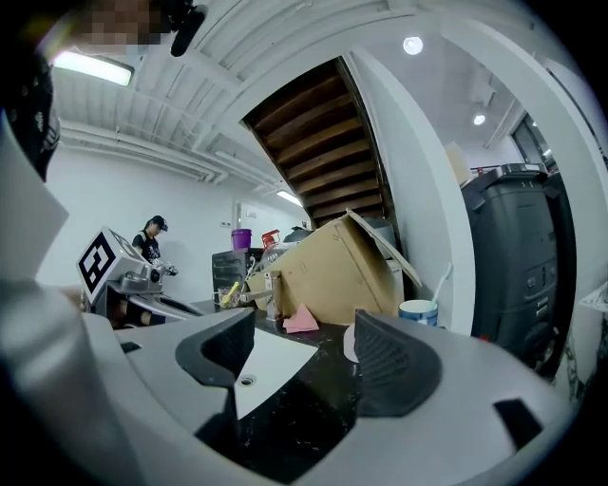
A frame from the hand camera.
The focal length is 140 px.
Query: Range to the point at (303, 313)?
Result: roughly 42.1 centimetres
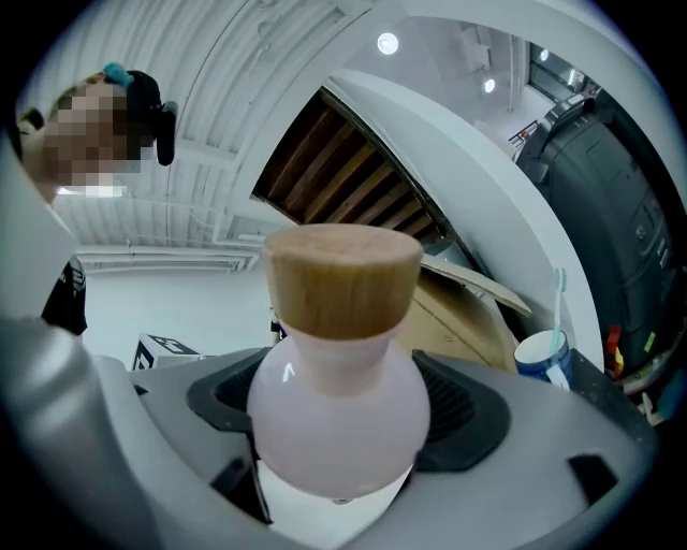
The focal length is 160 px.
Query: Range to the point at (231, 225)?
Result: roughly 172.7 centimetres
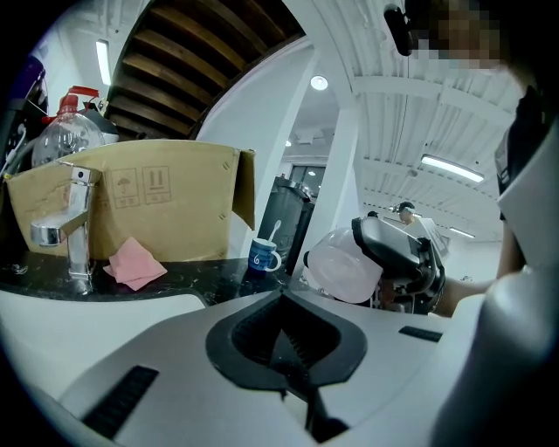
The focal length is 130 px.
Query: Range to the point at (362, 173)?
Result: roughly 316.2 centimetres
